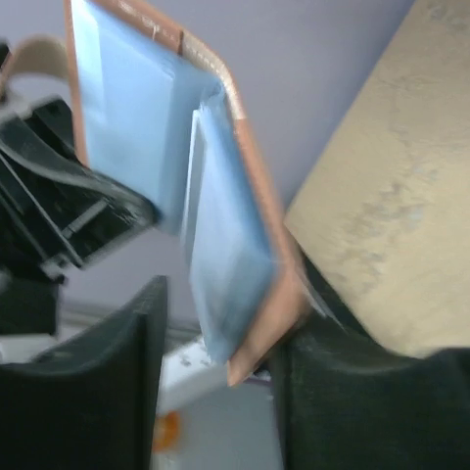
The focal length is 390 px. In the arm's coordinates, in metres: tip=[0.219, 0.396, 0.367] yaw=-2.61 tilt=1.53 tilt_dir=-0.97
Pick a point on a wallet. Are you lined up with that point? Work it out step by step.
Wallet: pixel (163, 126)
Going straight down, the gripper lands: right of the image
Error right in the image ≈ 0.019 m, after correcting for the viewing angle (in raw pixels, the point is left of the landing spot)
Error up in the image ≈ 0.048 m
Image right, in the arm's axes = (cos(yaw), sin(yaw)) = (cos(-2.61), sin(-2.61)) = (-0.862, -0.507)
Image up, in the arm's axes = (-sin(yaw), cos(yaw)) = (0.507, -0.862)
Move = error right · image right + error up · image up = 0.019 · (-0.862, -0.507) + 0.048 · (0.507, -0.862) = (0.008, -0.051) m
Target = tip + move = (0.219, 0.396) + (0.008, -0.051) = (0.227, 0.345) m
Length of the move = √(0.008² + (-0.051)²) = 0.052 m
Lined up (within 0.02 m)? 0.052 ≥ 0.02, so no
